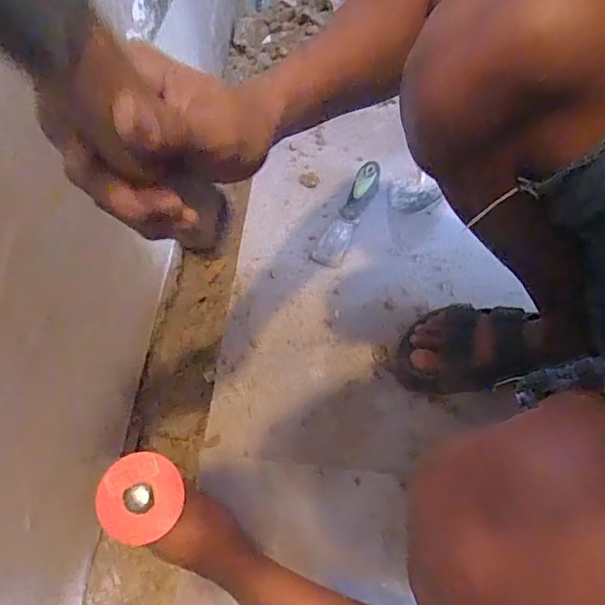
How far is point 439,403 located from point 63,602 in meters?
0.468

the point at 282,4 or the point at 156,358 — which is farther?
the point at 282,4

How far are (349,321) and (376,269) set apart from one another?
92mm

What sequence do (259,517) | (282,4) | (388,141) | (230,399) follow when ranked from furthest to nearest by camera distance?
(282,4)
(388,141)
(230,399)
(259,517)

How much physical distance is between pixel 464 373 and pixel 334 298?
0.199 m

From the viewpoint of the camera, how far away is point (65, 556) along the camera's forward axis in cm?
50.9

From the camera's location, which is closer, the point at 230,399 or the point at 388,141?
the point at 230,399

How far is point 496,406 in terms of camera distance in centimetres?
62.6

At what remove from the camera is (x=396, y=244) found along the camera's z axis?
746 millimetres

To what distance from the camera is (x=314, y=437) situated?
2.050 ft

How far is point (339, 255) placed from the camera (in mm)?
736

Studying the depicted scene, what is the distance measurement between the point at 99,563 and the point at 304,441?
0.264 m

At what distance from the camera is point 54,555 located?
0.489 metres

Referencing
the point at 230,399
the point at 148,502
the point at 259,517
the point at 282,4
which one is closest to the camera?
the point at 148,502

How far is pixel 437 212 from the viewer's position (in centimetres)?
75.6

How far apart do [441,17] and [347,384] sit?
1.494ft

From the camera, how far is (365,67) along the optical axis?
1.151 ft

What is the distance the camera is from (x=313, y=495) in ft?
1.953

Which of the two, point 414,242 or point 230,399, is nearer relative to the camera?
point 230,399

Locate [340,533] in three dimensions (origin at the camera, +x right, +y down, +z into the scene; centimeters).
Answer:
(4.3, 26.0, 57.2)

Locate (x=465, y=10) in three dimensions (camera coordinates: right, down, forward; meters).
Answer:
(0.088, -0.158, 0.275)

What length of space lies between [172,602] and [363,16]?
59.4 cm

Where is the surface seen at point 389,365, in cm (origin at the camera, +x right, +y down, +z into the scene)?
(11.0, 7.9, 64.0)
